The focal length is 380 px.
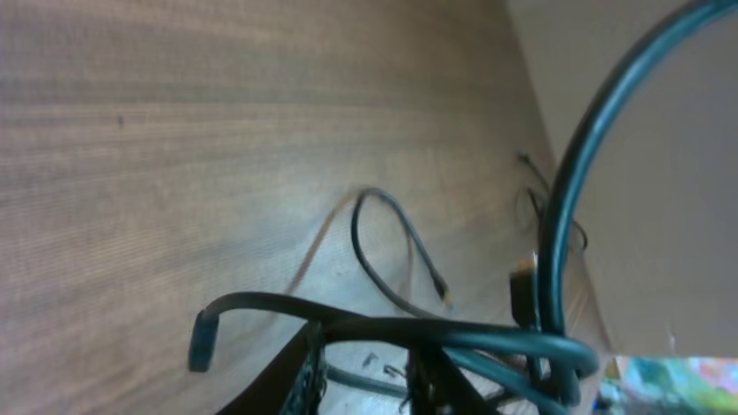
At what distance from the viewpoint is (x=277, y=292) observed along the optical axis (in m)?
0.26

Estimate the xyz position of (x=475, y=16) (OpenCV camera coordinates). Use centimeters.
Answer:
(18.2, -33.0, 63.9)

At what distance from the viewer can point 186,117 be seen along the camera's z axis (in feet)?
0.79

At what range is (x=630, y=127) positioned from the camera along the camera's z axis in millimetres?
693

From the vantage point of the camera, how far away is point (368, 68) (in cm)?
39.1

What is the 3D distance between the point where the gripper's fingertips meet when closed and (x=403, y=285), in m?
0.27

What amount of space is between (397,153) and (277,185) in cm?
15.8

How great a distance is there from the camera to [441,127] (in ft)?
1.56

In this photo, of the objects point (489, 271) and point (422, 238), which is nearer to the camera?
point (422, 238)

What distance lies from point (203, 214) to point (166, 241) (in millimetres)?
28

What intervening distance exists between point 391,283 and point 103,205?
233 mm

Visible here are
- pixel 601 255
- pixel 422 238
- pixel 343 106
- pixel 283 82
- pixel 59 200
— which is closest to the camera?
pixel 59 200

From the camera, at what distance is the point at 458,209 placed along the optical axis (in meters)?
0.46

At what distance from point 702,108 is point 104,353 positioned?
857 millimetres

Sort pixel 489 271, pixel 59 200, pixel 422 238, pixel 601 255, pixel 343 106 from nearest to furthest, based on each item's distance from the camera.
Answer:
pixel 59 200, pixel 343 106, pixel 422 238, pixel 489 271, pixel 601 255

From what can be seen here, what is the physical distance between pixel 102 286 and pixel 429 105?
1.266ft

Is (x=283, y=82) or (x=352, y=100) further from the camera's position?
(x=352, y=100)

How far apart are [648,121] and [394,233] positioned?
60.1cm

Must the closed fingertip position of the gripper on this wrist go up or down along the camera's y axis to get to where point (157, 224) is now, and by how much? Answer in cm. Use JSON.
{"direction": "up", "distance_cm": 2.5}

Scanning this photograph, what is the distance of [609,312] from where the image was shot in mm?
785

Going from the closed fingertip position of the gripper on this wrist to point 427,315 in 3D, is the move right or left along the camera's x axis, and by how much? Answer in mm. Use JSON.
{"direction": "right", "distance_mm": 59}

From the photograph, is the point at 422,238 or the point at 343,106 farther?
the point at 422,238

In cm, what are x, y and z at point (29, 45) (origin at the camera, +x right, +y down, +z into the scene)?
(-17.5, -8.4, 19.0)

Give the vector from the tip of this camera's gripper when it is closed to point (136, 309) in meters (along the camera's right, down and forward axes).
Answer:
(-0.124, 0.021, 0.104)

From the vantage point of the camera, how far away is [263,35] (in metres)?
0.30

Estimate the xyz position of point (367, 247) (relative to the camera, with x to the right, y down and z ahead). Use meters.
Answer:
(-0.002, 0.035, 0.336)

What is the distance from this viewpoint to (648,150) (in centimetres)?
68.3
